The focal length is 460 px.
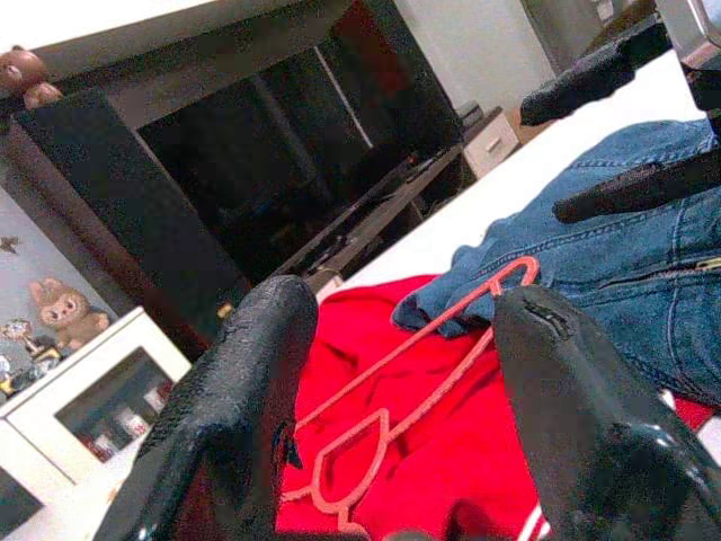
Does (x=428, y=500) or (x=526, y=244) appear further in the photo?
(x=526, y=244)

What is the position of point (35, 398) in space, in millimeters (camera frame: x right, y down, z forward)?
(-763, 289, 1048)

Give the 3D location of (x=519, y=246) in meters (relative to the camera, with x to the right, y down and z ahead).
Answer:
(0.118, -0.020, 0.349)

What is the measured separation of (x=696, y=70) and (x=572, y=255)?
17.2cm

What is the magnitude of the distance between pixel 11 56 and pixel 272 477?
62.81 inches

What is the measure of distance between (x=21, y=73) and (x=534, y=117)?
1474 millimetres

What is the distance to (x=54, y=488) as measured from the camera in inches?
40.79

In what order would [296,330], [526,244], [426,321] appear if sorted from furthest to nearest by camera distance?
1. [426,321]
2. [526,244]
3. [296,330]

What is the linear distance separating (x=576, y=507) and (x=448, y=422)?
0.255m

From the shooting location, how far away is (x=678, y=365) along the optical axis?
21.6cm

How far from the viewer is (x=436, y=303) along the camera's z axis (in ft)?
1.360

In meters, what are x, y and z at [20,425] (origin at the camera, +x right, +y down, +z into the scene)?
(-0.777, 0.343, 1.023)

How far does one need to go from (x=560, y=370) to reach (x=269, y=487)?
4.8cm

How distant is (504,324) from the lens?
9.5 cm

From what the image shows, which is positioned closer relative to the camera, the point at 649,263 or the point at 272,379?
the point at 272,379

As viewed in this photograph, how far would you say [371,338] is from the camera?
0.488 meters

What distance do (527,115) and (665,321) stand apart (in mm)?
128

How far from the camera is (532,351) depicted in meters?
0.081

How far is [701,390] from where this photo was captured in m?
0.212

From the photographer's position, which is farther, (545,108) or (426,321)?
(426,321)

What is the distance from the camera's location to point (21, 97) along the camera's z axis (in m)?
1.263

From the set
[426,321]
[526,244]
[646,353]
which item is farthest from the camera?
[426,321]

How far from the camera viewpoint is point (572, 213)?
228 millimetres
